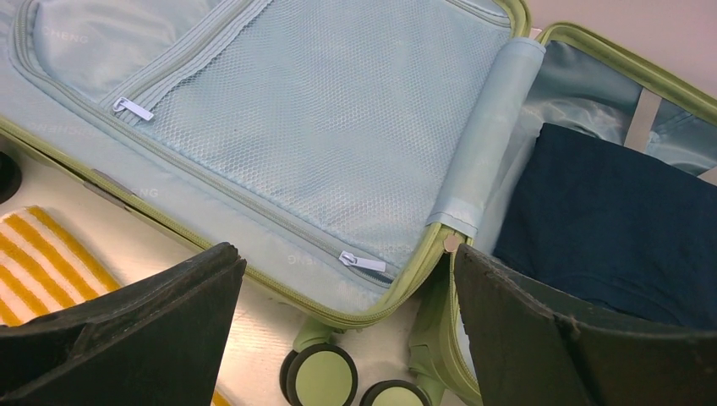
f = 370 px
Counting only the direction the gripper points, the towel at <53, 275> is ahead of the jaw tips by 5.6 centimeters.
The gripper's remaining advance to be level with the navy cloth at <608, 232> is 15.4 centimeters.
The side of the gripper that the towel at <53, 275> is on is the left.
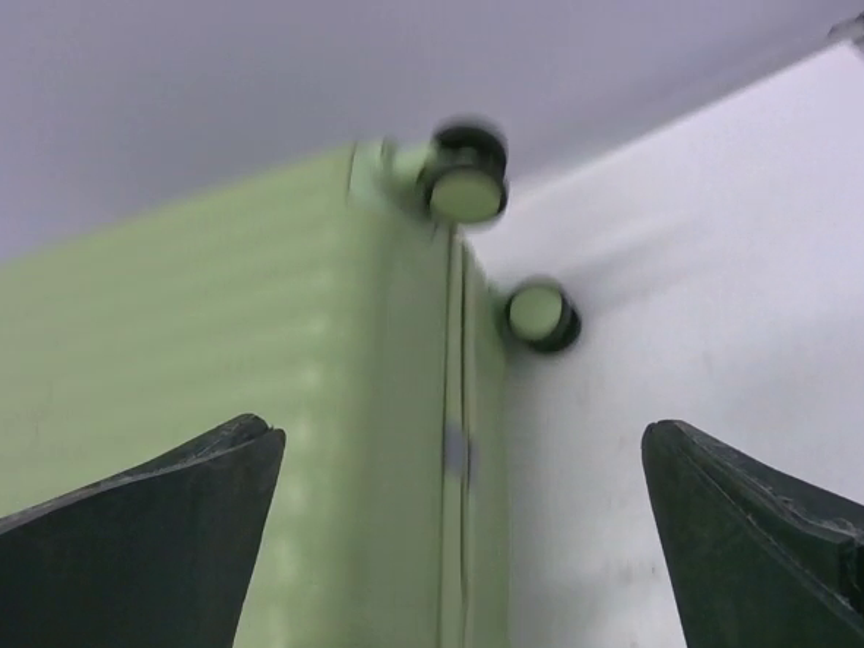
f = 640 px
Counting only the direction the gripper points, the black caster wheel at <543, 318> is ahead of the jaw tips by 26.8 centimeters.
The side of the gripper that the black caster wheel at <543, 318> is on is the right.
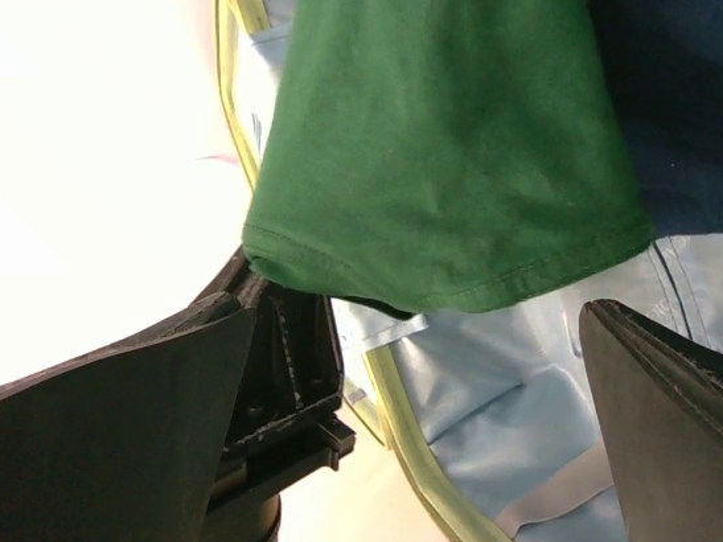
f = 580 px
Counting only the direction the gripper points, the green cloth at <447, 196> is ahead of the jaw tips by 3.8 centimeters.
